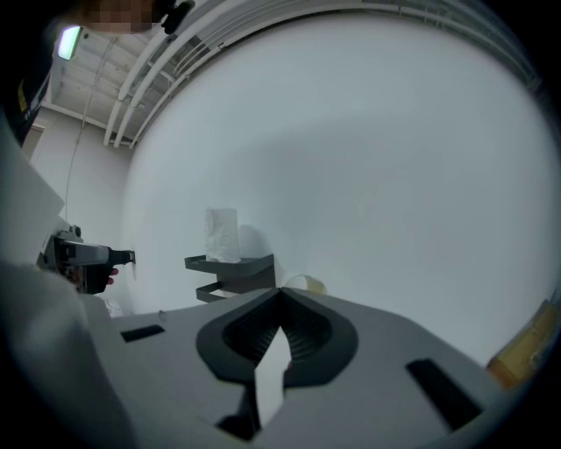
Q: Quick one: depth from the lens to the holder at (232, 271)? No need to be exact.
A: Around 18 centimeters.
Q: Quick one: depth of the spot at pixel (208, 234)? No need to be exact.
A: Around 21 centimeters.
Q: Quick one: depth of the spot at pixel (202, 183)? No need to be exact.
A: Around 35 centimeters.
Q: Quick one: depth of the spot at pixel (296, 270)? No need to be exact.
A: Around 24 centimeters.
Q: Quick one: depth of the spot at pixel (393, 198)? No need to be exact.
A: Around 18 centimeters.
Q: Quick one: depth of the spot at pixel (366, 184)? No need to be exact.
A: Around 20 centimeters.
